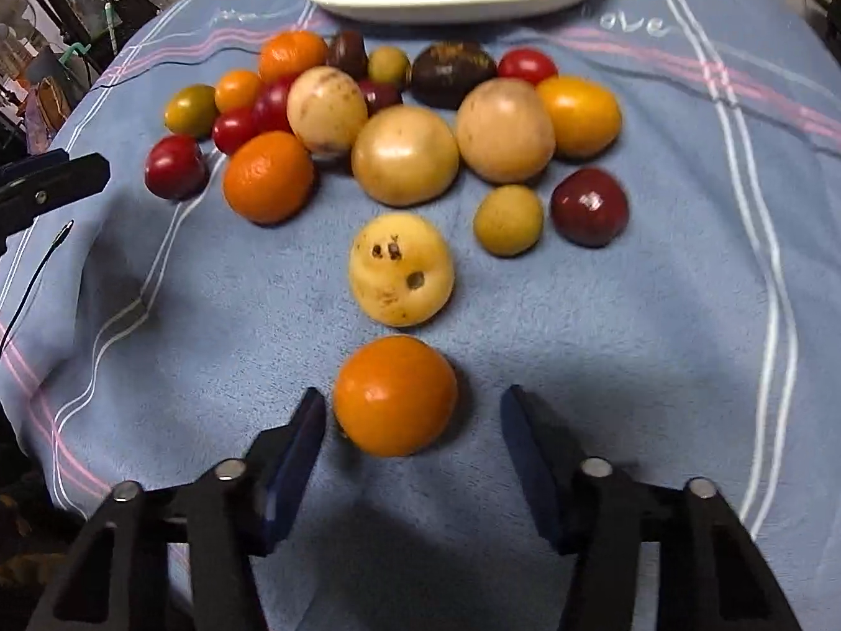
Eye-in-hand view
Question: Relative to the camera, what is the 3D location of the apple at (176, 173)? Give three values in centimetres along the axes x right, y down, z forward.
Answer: (-13.5, -7.0, 17.7)

